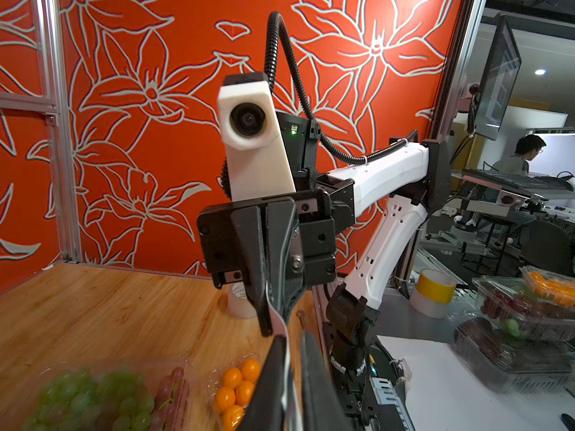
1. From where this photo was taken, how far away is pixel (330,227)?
18.6 cm
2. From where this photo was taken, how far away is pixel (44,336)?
46.0 cm
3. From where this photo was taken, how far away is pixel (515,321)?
48.2 cm
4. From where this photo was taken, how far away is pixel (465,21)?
58.6 cm
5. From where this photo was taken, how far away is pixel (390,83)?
64.6 cm
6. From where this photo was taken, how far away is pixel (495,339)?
48.4 cm
